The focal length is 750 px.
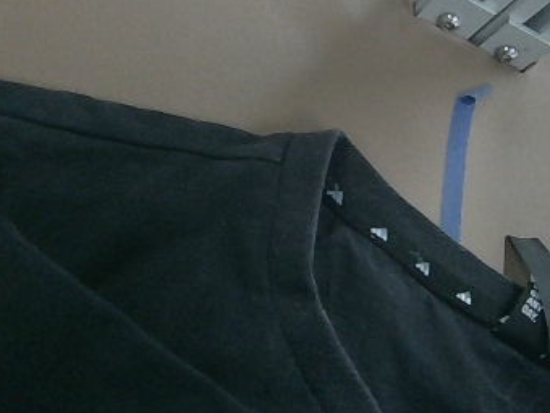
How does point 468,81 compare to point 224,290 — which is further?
point 468,81

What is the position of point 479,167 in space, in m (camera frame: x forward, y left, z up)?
(0.308, -0.085, 0.016)

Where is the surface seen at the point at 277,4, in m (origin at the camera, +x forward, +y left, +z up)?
(0.293, -0.001, 0.079)

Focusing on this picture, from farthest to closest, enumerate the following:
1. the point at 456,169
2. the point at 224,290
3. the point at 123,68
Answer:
1. the point at 456,169
2. the point at 123,68
3. the point at 224,290

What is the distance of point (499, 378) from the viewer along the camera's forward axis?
26.7 cm

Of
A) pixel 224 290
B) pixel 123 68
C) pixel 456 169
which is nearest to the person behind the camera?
pixel 224 290

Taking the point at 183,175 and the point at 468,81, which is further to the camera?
the point at 468,81

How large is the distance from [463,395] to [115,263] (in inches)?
4.93

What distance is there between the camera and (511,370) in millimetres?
271

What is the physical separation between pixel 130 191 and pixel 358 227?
8.1 cm

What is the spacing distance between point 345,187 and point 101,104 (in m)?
0.087

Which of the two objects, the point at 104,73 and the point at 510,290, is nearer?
the point at 104,73

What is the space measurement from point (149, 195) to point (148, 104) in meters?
0.035

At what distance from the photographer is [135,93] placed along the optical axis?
25.0 centimetres

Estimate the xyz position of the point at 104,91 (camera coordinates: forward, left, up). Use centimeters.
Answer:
(24.6, 5.4, 3.7)

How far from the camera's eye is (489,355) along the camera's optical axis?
0.269 meters

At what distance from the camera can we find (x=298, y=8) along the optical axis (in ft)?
0.973

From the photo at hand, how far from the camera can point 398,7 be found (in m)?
0.319

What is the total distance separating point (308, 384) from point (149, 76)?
0.113m

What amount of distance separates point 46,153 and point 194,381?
7.8 cm

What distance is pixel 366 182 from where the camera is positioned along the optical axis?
0.889 ft

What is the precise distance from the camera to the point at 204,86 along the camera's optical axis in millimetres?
263

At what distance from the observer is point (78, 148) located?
230 millimetres
